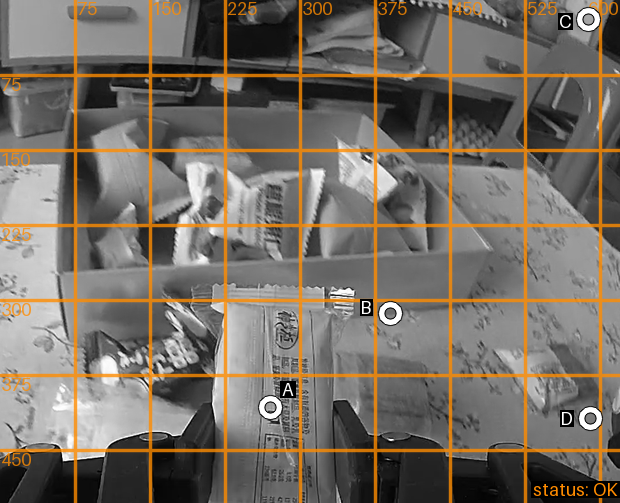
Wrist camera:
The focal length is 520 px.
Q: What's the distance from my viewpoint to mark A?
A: I'd say 13.3 cm.
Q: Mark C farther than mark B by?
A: Around 88.7 cm, I think.
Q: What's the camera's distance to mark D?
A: Its depth is about 28.1 cm.
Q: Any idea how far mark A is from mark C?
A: Looks like 150.1 cm.
